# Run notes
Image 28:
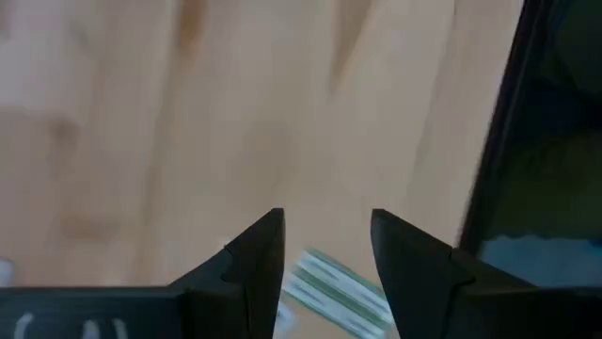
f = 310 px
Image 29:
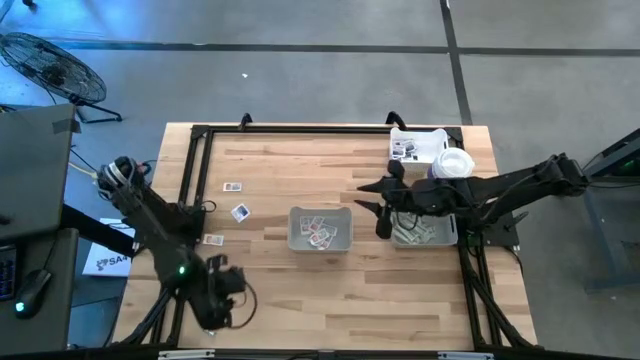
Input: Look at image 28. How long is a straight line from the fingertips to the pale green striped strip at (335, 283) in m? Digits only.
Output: 0.130
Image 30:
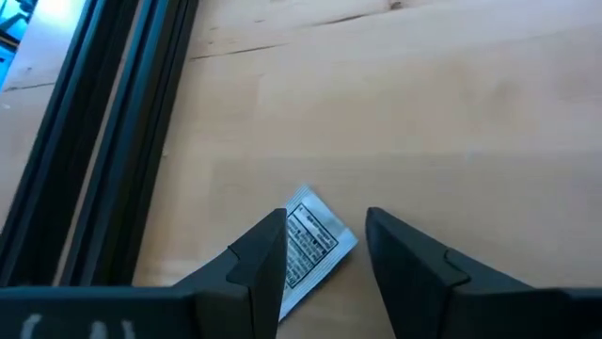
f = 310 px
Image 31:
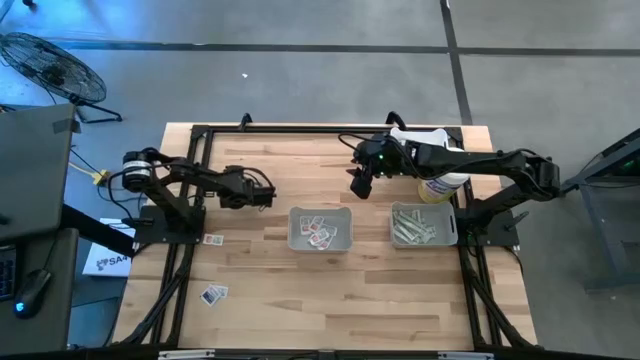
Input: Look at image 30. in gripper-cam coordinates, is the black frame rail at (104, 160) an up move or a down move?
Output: up
